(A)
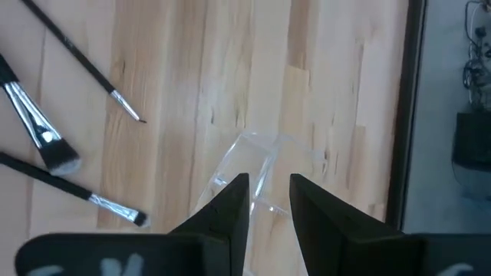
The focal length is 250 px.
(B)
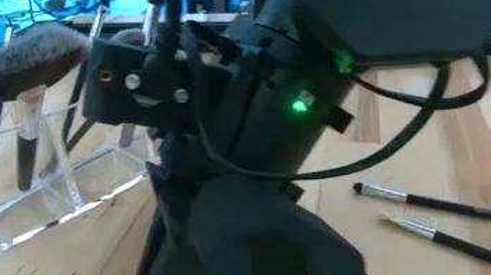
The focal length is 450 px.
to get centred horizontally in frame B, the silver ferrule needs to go left.
